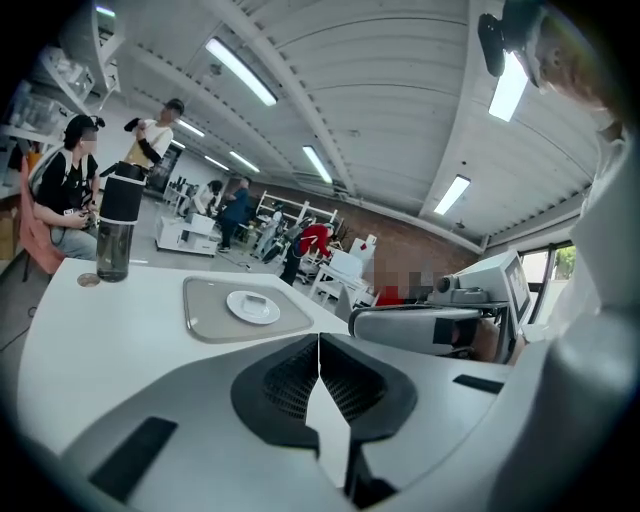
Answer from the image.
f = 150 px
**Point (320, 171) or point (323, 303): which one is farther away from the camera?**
Point (320, 171).

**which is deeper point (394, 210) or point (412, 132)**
Point (394, 210).

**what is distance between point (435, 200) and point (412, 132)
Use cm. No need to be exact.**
158cm.

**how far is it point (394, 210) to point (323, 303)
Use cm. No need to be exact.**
292cm.

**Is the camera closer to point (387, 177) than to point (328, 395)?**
No.

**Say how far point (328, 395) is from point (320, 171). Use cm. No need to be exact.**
367cm.

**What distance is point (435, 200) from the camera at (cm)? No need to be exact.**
252cm.

